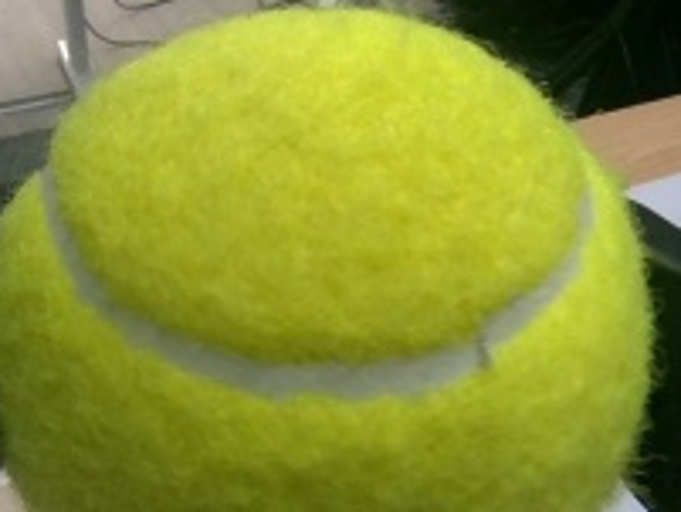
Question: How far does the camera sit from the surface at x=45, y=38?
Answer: About 1912 mm

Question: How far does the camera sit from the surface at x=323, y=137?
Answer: About 66 mm

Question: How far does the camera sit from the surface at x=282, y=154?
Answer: About 66 mm

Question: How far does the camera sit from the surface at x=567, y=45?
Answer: About 1853 mm

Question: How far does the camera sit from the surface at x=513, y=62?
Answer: About 2017 mm

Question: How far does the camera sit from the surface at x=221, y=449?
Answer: About 61 mm

